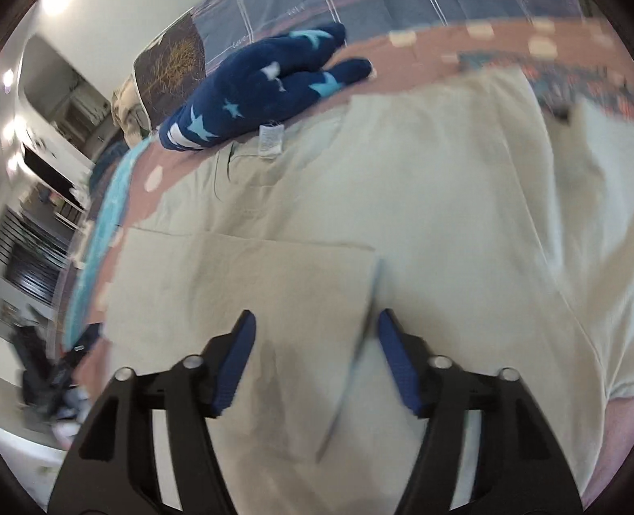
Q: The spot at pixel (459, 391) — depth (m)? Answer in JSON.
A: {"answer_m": 0.056}
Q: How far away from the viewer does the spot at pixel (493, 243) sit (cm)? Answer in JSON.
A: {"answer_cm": 9.7}
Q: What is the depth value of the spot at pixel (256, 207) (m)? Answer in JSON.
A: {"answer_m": 0.190}
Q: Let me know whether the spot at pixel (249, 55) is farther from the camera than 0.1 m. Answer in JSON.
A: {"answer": true}
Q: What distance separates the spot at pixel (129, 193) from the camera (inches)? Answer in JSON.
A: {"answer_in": 20.2}
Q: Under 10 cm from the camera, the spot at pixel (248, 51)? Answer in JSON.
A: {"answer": false}
